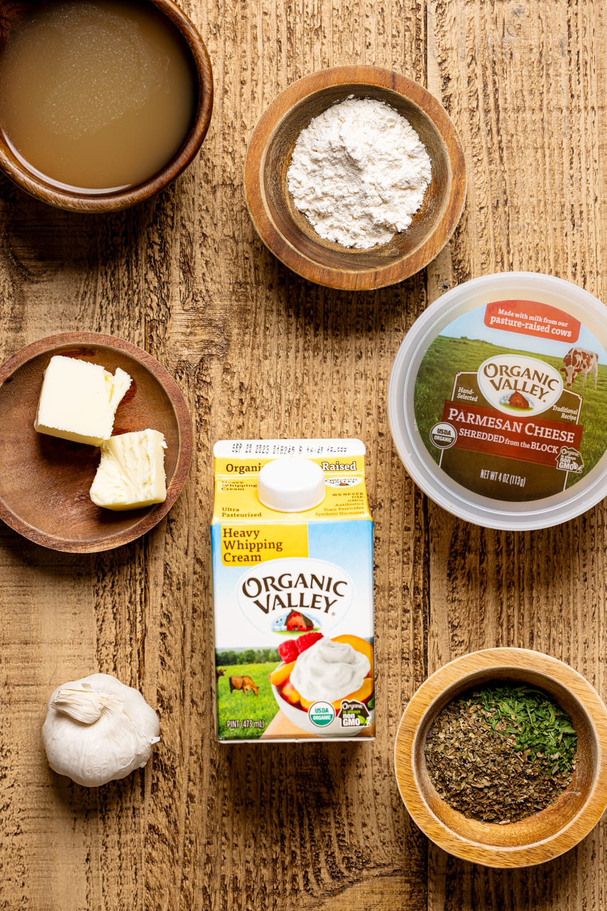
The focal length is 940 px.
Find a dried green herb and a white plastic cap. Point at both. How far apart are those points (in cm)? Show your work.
Dried green herb: at (502, 751), depth ≈ 43.9 cm
White plastic cap: at (291, 485), depth ≈ 41.2 cm
Gap in the image plane ≈ 15.9 cm
Depth gap = 43.9 - 41.2 = 2.7 cm
Straight-line distance = √(gap in the image plane² + depth gap²) = √(15.9² + 2.7²) = 16.1 cm
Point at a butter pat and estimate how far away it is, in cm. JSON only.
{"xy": [79, 400], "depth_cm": 43.7}
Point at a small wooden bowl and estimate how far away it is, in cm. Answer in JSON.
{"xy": [300, 229], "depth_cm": 45.1}
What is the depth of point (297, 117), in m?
0.45
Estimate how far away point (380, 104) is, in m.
0.45
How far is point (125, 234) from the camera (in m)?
0.47
